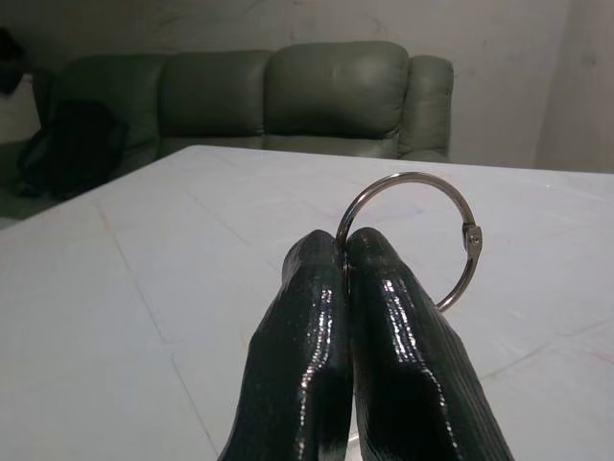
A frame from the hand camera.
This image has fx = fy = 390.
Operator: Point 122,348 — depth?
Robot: 27.6 centimetres
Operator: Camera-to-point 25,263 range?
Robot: 38.6 centimetres
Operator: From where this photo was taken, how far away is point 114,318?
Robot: 30.6 centimetres
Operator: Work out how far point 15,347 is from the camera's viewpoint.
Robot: 27.9 centimetres
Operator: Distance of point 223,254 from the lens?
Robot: 39.6 centimetres
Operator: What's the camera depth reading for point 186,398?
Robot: 23.5 centimetres
